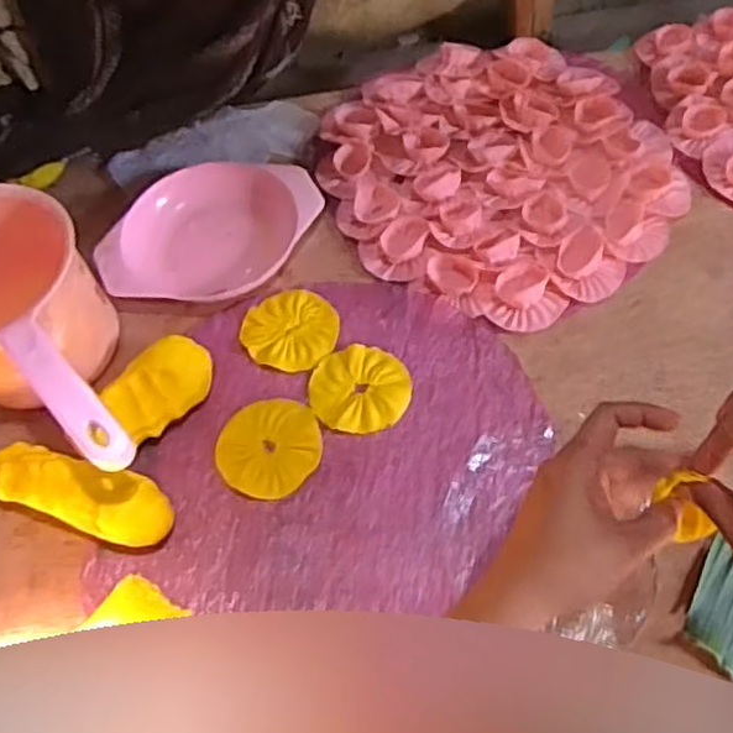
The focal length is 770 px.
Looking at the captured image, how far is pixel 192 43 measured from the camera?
733 millimetres

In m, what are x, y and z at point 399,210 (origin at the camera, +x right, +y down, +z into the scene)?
(0.036, -0.143, 0.690)

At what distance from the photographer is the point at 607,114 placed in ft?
2.32

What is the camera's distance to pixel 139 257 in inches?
27.58

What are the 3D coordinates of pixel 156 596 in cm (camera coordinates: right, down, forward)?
(-13.3, 15.1, 55.6)

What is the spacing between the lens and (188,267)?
0.70 metres

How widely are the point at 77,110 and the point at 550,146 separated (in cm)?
46.6

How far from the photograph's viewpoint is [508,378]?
611mm

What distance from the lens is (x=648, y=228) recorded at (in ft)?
2.11

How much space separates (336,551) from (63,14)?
0.55 metres

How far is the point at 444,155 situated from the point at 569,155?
118 mm

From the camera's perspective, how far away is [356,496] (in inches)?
22.99

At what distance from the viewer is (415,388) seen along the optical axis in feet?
2.03

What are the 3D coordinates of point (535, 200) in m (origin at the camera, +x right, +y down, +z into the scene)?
(0.158, -0.152, 0.672)

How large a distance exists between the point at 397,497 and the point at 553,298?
0.689 ft

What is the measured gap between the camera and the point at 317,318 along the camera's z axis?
0.66 meters

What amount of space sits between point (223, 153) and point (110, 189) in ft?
0.36

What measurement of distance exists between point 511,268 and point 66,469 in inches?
14.42
